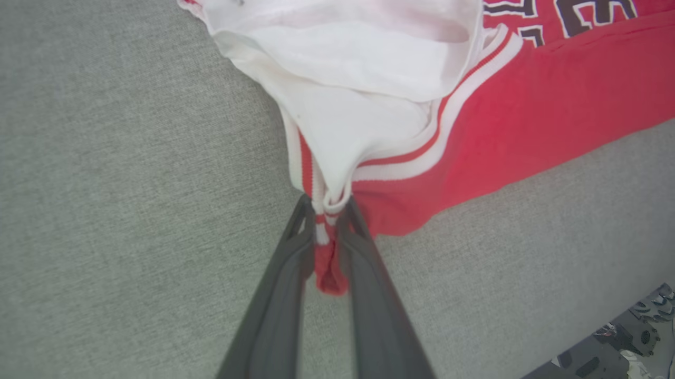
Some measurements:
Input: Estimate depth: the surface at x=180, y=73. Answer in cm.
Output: 13.3 centimetres
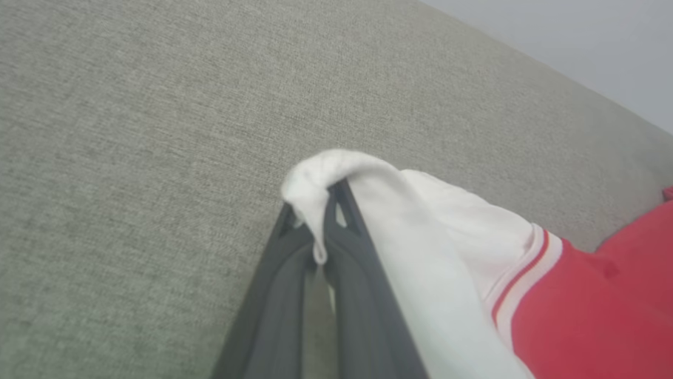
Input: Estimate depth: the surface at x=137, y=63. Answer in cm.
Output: 16.0 centimetres
